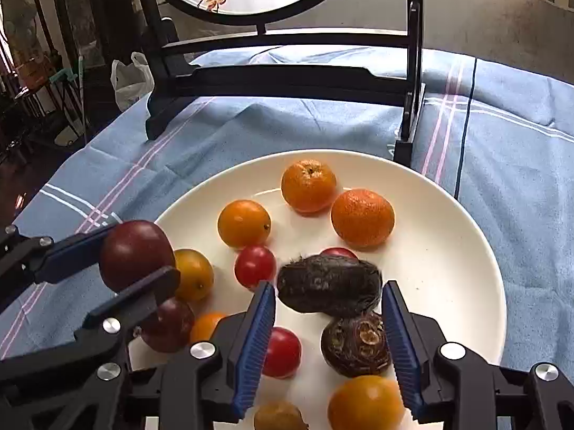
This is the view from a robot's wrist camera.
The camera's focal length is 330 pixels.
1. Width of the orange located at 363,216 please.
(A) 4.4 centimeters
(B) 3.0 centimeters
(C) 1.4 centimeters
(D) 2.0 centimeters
(A)
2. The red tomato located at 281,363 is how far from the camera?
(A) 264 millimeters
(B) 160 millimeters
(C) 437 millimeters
(B)
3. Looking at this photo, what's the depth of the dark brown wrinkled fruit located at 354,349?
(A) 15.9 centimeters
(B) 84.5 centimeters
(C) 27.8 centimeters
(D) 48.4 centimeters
(A)
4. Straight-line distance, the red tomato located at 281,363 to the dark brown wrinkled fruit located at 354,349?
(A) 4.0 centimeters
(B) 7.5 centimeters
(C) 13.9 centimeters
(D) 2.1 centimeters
(A)
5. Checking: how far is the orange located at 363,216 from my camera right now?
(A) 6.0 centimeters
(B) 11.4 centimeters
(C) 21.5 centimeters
(C)
